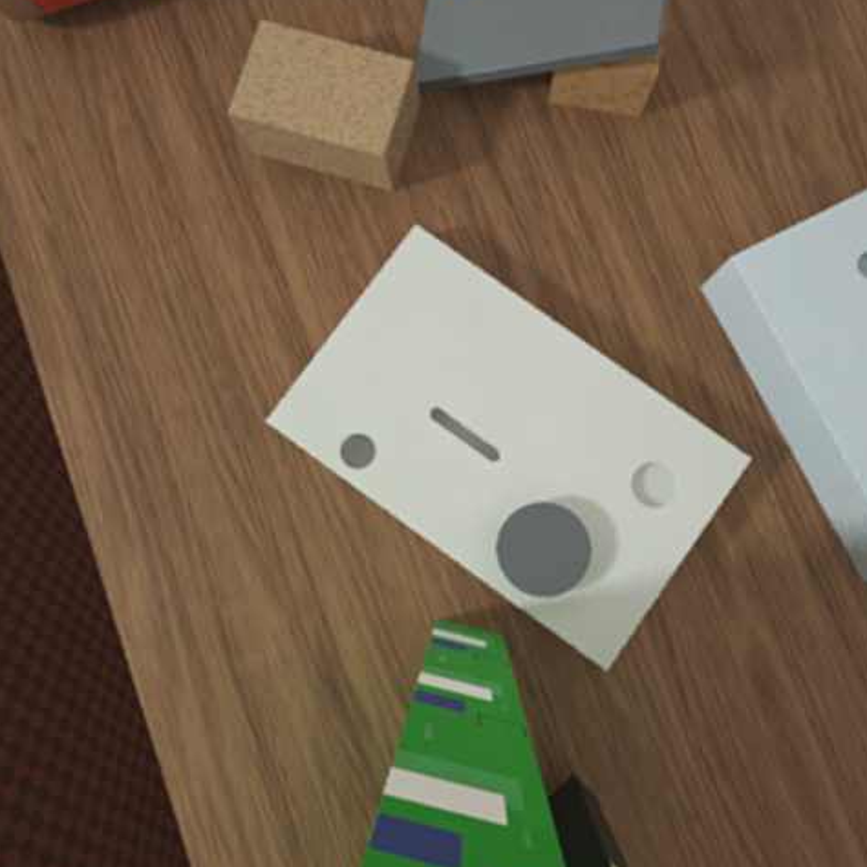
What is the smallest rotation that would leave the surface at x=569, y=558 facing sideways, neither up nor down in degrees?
90 deg

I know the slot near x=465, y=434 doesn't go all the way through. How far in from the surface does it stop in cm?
0.8 centimeters

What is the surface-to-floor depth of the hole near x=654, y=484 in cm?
0.4 centimeters

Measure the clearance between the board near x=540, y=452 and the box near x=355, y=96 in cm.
2.7 centimeters

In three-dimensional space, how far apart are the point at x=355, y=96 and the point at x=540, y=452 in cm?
17.7 centimeters

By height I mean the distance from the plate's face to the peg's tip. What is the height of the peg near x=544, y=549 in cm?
0.7 centimeters

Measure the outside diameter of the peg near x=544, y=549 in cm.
4.0 centimeters

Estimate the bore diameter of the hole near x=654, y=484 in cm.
2.0 centimeters

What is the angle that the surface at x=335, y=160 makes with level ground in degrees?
90 deg

